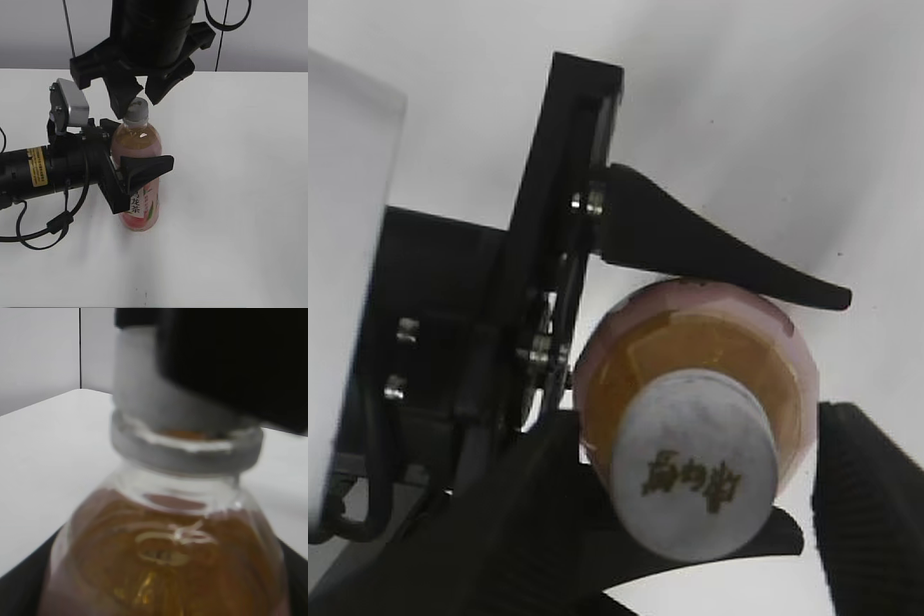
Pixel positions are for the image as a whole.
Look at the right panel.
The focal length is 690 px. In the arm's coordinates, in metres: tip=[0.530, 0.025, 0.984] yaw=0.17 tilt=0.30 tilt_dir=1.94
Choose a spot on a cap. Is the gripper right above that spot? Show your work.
Cap: pixel (692, 462)
Spot straight below the gripper: (699, 458)
Offset right in the picture ≈ -0.001 m
Offset up in the picture ≈ 0.000 m
Picture right, in the arm's axes = (cos(yaw), sin(yaw)) = (cos(0.17), sin(0.17)) = (0.986, 0.169)
Picture up, in the arm's axes = (-sin(yaw), cos(yaw)) = (-0.169, 0.986)
Move = offset right * picture right + offset up * picture up = -0.001 * (0.986, 0.169) + 0.000 * (-0.169, 0.986) = (-0.001, 0.000) m
Goal = tip + move = (0.530, 0.025) + (-0.001, 0.000) = (0.529, 0.025) m
Length of the move = sqrt((-0.001)^2 + 0.000^2) = 0.001 m
Lined up (within 0.02 m)? 0.001 < 0.02, so yes
